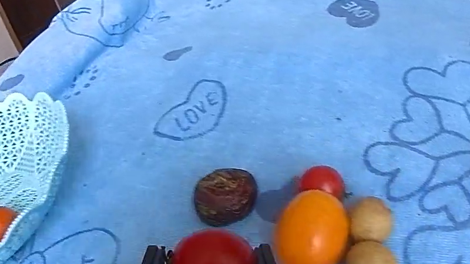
Question: The small orange at pixel <311, 236> is the destination. Which way should the dark brown fruit at pixel <226, 196> be pushed: left or right?
Answer: right

Question: To put the blue towel at pixel <395, 74> where the small orange at pixel <311, 236> is, should it go right or left in the photo?
Answer: left

Question: Does the blue towel at pixel <395, 74> appear to the left or to the right of the red tomato at pixel <212, 262> in the frame?
Answer: right

Question: Relative to where the blue towel at pixel <395, 74> is, is the red tomato at pixel <212, 262> closer to the lens or farther from it?
Answer: closer

Question: Is the dark brown fruit at pixel <226, 196> narrow enough to fit between fingers that open to 6 cm?
Answer: yes

Question: Ignoring left and right, is the blue towel at pixel <395, 74> up or down from the dark brown fruit at pixel <226, 196> in the picture?
Answer: up

